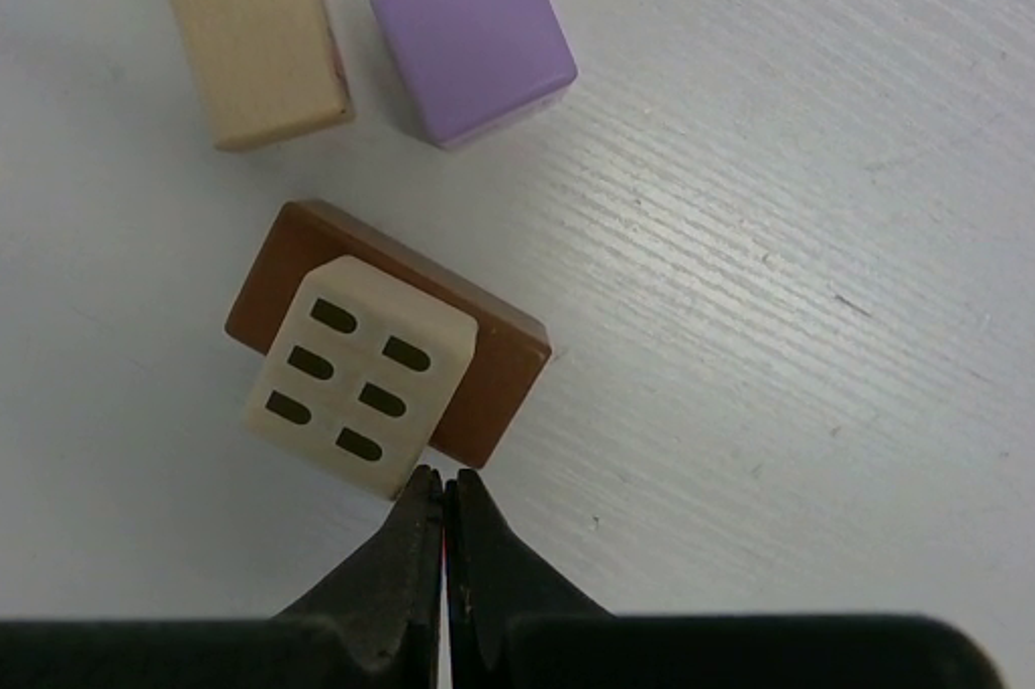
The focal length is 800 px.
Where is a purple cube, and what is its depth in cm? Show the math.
Position in the image: (474, 35)
Endpoints: (398, 72), (551, 6)
Apparent span = sqrt((551 - 398)^2 + (72 - 6)^2) = 167 px
Physical span: about 3.0 cm
Distance = focal length * physical span / apparent span = 800 * 3.0 / 167 = 14.4 cm
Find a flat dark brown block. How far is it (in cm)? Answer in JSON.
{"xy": [494, 366], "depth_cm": 15.5}
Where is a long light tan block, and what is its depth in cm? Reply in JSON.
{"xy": [245, 3], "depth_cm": 15.9}
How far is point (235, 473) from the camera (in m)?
0.19
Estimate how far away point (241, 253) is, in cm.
18.3
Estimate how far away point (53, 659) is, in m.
0.03
